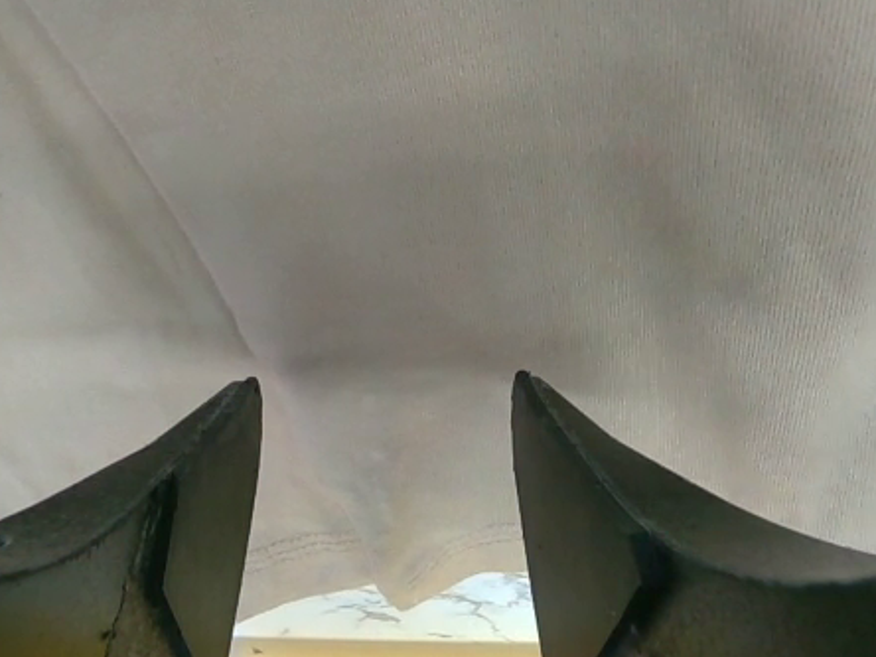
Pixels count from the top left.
(1) Please estimate how far the wrinkled tan cloth at (377, 117) lies ahead of the gripper tips along its pointing axis. Measure in millimeters.
Solution: About 19 millimeters
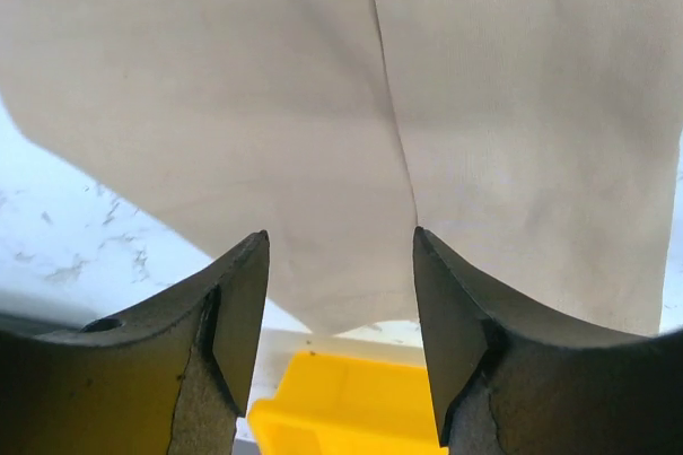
(2) Please estimate how far the wrinkled tan cloth at (333, 81) lies ahead of the gripper tips along its pointing axis. Measure in millimeters.
Solution: About 99 millimeters
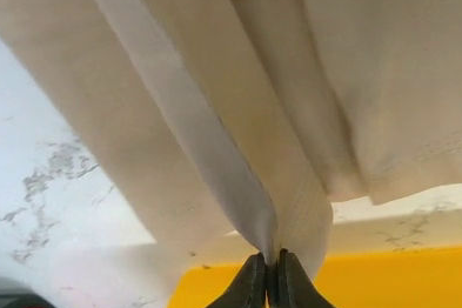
(3) Please estimate how far the wrinkled tan cloth at (259, 71) lies ahead of the gripper tips along its pointing axis. Measure in millimeters.
Solution: About 48 millimeters
